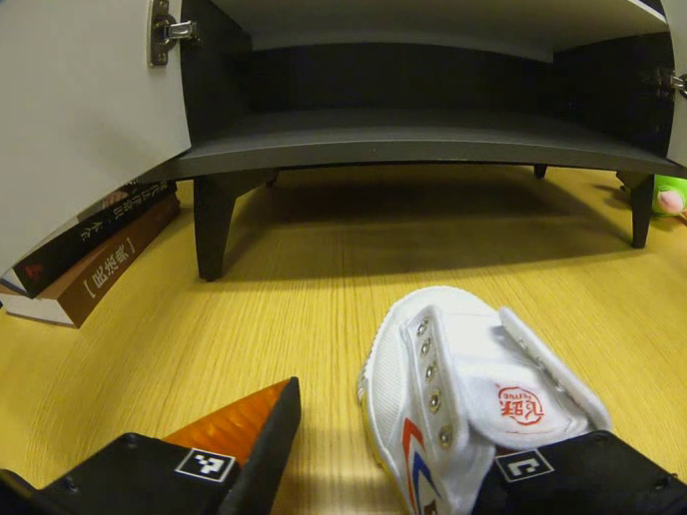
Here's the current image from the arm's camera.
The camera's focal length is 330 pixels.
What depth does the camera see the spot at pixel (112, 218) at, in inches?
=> 11.2
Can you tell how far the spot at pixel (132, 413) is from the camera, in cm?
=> 15.9
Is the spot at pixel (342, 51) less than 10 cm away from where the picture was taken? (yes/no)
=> No.
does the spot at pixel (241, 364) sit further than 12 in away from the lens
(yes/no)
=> No.
